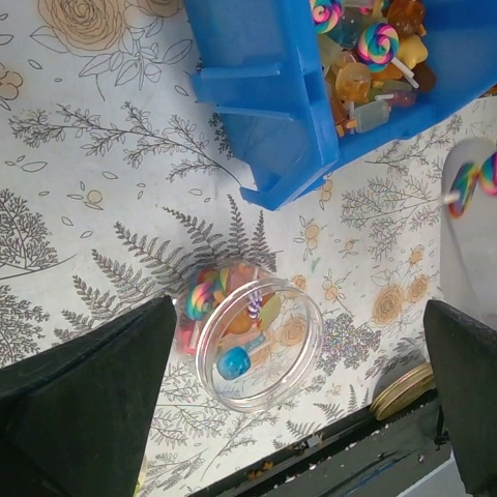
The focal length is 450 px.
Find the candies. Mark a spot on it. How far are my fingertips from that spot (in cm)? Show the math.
Where the fingertips would meet: at (296, 309), depth ≈ 14.9 cm
Candies: at (370, 53), depth ≈ 26.3 cm
Ahead = object depth − fingertip depth = 26.3 − 14.9 = 11.4 cm
Right of the fingertips ≈ 4.2 cm
Down from the fingertips ≈ -13.7 cm
Straight-line distance = √(ahead² + right² + down²) = √(11.4² + 4.2² + (-13.7)²) = 18.3 cm
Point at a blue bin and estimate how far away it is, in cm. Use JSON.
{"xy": [266, 62], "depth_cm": 18.3}
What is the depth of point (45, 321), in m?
0.246
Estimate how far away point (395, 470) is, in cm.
51.5
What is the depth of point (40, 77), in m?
0.212
